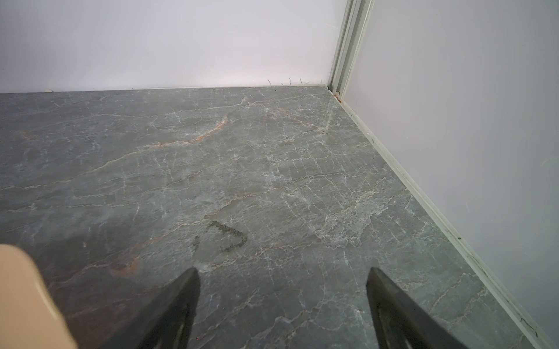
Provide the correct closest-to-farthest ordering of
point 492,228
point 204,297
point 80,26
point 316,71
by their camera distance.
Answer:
point 204,297
point 492,228
point 80,26
point 316,71

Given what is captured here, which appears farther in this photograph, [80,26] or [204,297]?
[80,26]

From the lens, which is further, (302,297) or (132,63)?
(132,63)

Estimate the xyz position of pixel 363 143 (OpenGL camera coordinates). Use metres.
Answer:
(0.129, 0.037, -0.311)

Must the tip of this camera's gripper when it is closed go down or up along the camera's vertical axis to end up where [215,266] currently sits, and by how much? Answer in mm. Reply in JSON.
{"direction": "down", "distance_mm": 29}

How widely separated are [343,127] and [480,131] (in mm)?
167

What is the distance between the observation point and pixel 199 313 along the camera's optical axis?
14.8 centimetres

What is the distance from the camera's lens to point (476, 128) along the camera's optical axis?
0.214m

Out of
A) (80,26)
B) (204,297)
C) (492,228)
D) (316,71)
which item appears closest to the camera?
(204,297)

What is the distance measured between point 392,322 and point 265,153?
219mm

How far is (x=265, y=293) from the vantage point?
16.1 centimetres

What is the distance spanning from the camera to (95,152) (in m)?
0.245

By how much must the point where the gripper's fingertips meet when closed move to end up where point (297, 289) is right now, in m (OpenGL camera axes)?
(0.014, -0.045, -0.071)

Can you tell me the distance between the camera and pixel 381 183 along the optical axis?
25.6 centimetres

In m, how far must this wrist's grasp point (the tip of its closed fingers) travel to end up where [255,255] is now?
0.092

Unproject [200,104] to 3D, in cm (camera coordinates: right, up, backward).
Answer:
(-14.1, 10.3, -33.7)

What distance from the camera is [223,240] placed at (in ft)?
0.612

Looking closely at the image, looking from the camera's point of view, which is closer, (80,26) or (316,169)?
(316,169)

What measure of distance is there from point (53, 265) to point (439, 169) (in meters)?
0.404

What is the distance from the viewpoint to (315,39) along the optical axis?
0.404 m

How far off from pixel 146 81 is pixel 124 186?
0.815 ft

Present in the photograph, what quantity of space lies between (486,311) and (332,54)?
1.450 feet

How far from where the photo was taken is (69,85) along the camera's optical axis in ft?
1.128

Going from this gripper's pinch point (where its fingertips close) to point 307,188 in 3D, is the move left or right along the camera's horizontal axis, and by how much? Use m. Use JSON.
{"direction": "right", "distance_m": 0.031}

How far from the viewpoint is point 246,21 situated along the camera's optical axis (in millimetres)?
356

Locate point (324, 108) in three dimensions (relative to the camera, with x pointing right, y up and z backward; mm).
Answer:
(79, 106, -370)

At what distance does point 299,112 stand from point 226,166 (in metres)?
0.170
